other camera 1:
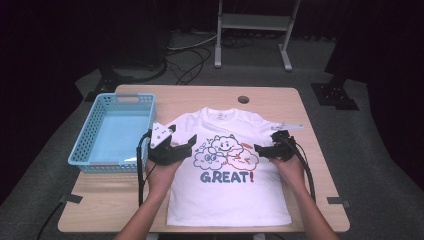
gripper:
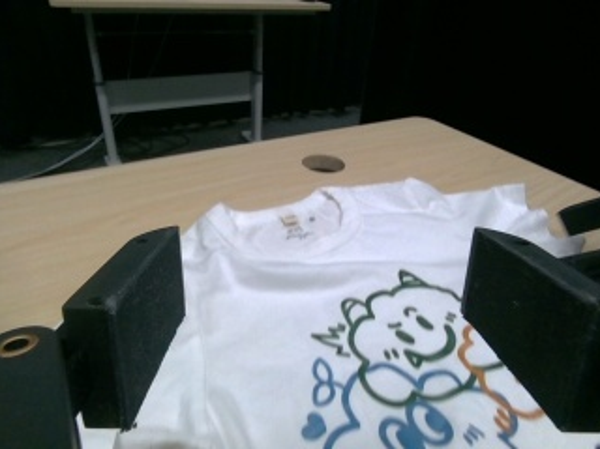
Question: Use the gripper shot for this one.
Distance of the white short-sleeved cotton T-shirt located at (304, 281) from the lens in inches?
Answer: 11.7 inches

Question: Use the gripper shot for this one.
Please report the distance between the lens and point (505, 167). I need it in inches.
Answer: 19.9 inches

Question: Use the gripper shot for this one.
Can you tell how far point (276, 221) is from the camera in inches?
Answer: 14.3 inches

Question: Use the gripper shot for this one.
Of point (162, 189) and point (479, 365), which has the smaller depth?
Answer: Point (479, 365)

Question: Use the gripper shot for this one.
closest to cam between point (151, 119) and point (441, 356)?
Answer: Point (441, 356)

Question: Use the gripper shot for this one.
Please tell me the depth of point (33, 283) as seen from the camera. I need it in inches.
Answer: 10.7 inches

